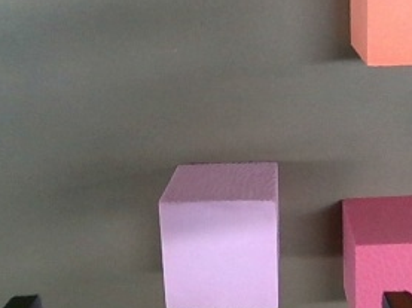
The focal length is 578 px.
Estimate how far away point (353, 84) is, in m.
0.331
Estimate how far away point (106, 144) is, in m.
0.348
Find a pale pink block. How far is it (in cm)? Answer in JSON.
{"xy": [219, 233], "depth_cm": 28.5}
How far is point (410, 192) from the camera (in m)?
0.346
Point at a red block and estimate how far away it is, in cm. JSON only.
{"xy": [410, 263], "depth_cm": 29.3}
